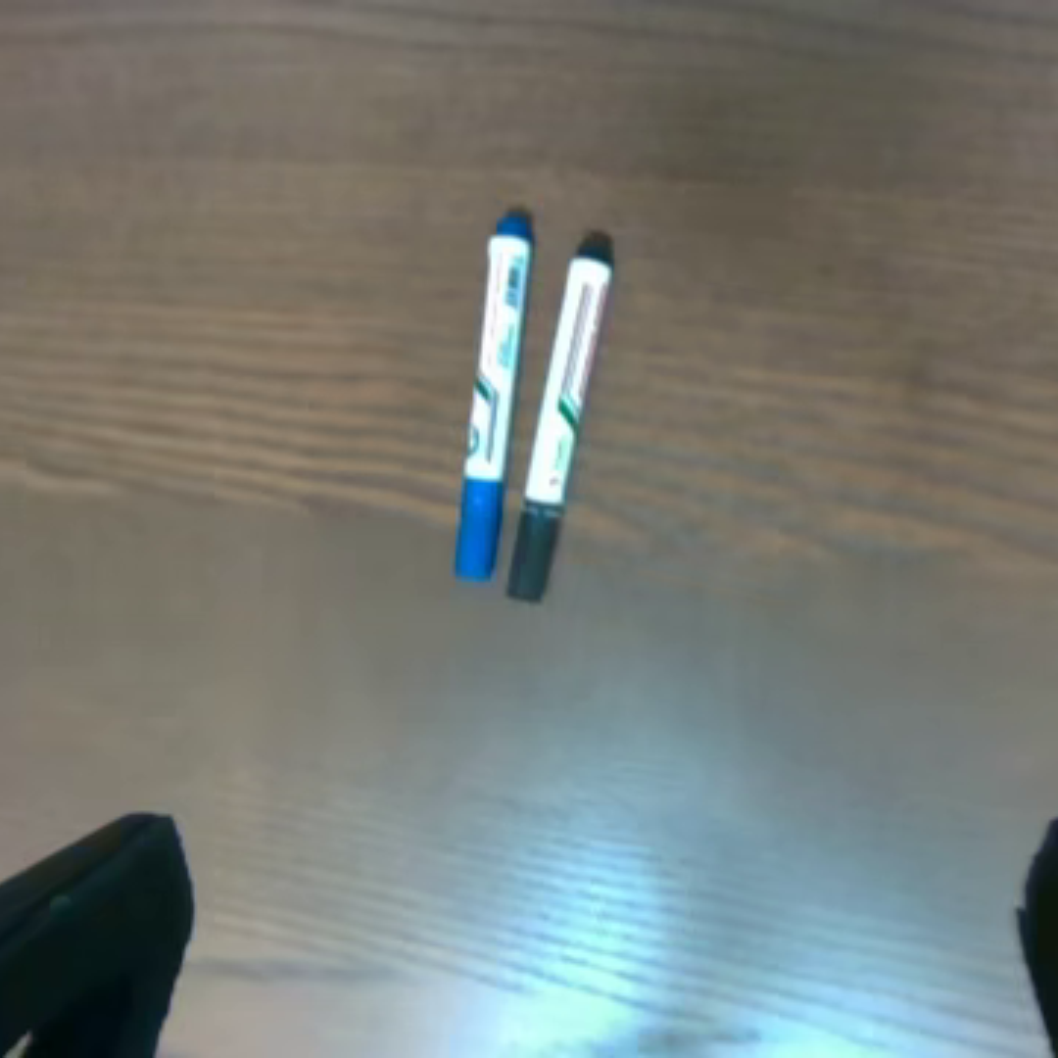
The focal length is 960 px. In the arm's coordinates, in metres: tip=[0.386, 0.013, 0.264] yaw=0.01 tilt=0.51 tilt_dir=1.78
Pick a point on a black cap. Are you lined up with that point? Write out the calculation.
Black cap: pixel (542, 518)
Going straight down, the gripper lands at: (676, 651)
Error right in the picture ≈ -0.050 m
Error up in the picture ≈ 0.051 m
Picture right, in the arm's axes = (cos(yaw), sin(yaw)) = (cos(0.01), sin(0.01)) = (1.000, 0.010)
Picture up, in the arm's axes = (-sin(yaw), cos(yaw)) = (-0.010, 1.000)
Move = error right × picture right + error up × picture up = -0.050 × (1.000, 0.010) + 0.051 × (-0.010, 1.000) = (-0.051, 0.050) m
Target = tip + move = (0.386, 0.013) + (-0.051, 0.050) = (0.335, 0.063) m
Length of the move = √((-0.051)² + 0.050²) = 0.071 m
Lined up (within 0.02 m)? 0.071 ≥ 0.02, so no
